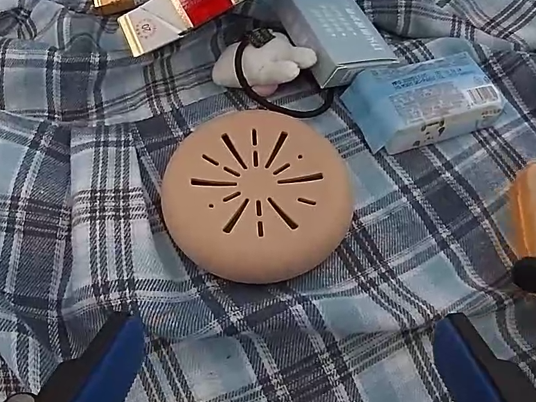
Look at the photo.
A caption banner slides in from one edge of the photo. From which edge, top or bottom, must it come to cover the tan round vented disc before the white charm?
Bottom

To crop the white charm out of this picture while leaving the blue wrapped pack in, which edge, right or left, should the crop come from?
Left

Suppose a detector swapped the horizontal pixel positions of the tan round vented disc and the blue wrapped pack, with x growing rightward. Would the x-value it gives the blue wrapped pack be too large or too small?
Too small

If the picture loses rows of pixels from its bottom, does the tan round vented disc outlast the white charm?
No

